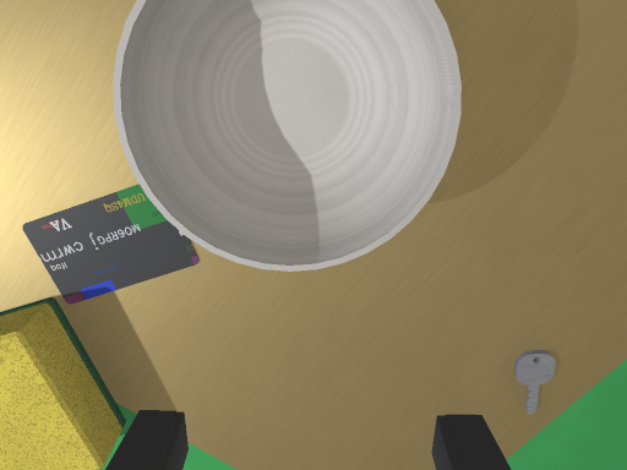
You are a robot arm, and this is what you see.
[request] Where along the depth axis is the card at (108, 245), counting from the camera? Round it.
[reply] 29 cm
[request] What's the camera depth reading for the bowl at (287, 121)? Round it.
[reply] 26 cm
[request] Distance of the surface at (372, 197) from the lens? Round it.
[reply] 25 cm
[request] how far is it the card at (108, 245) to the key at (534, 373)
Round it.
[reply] 27 cm
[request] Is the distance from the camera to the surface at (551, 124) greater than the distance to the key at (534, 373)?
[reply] no
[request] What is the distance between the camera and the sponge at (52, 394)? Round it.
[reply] 28 cm
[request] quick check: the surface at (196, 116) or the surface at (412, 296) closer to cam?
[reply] the surface at (196, 116)
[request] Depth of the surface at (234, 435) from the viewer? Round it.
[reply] 34 cm
